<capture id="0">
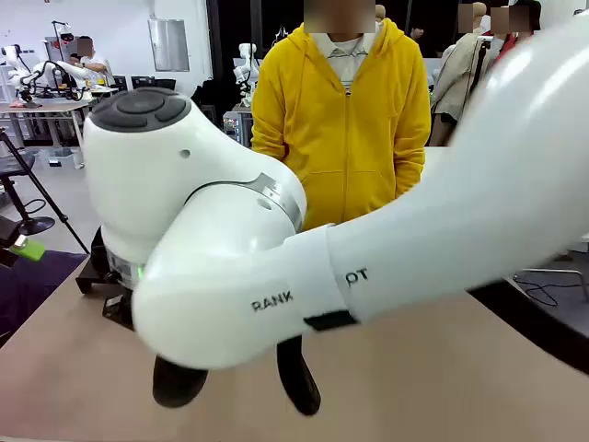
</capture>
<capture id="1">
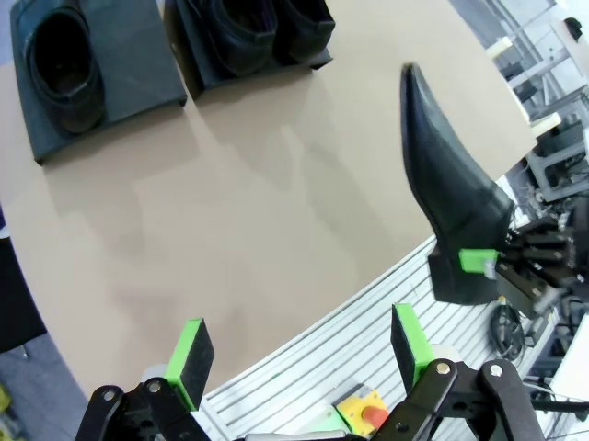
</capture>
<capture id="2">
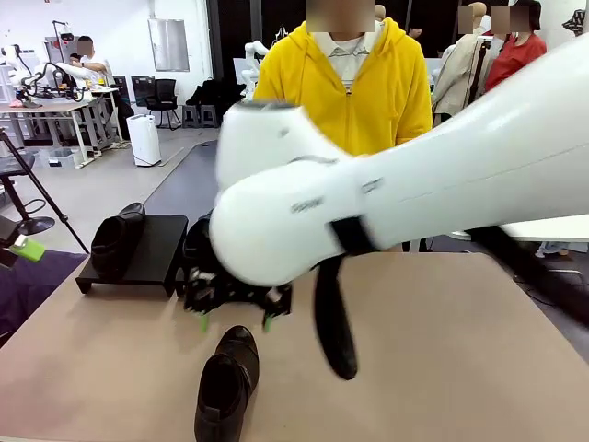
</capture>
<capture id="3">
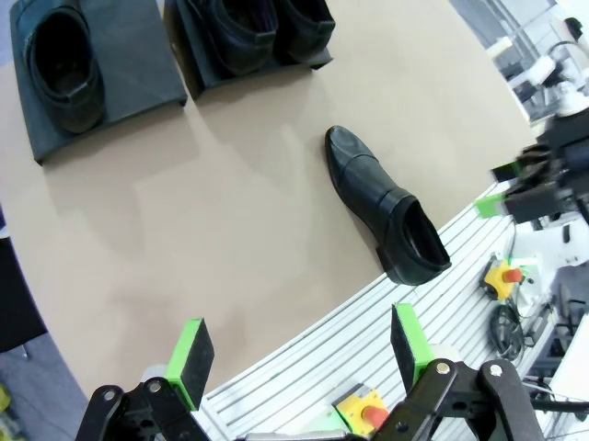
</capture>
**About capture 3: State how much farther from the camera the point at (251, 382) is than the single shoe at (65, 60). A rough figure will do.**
Looks like 0.24 meters.

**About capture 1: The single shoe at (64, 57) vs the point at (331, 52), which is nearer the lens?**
The single shoe at (64, 57), it seems.

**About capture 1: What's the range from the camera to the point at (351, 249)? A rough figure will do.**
Looks like 0.50 meters.

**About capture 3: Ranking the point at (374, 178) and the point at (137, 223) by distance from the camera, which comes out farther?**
I'd go with the point at (374, 178).

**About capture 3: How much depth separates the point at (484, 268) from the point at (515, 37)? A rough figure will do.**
Roughly 2.13 meters.

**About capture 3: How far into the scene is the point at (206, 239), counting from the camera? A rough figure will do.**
The depth is 0.43 meters.

